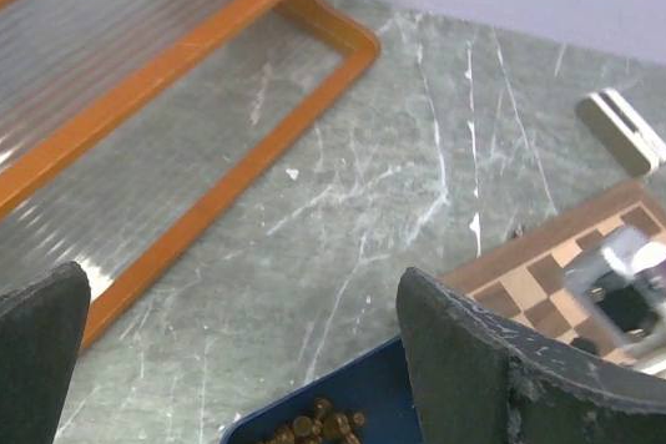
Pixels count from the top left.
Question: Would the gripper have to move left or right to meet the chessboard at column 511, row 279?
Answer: right

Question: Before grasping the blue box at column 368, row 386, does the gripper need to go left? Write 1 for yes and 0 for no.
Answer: 0

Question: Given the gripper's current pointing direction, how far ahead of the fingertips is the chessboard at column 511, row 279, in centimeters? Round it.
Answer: 16 cm

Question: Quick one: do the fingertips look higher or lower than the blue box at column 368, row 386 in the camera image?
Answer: higher

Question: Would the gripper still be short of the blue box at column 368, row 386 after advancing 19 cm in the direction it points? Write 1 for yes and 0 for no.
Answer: 0

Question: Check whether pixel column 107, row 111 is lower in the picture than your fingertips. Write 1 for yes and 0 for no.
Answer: 0

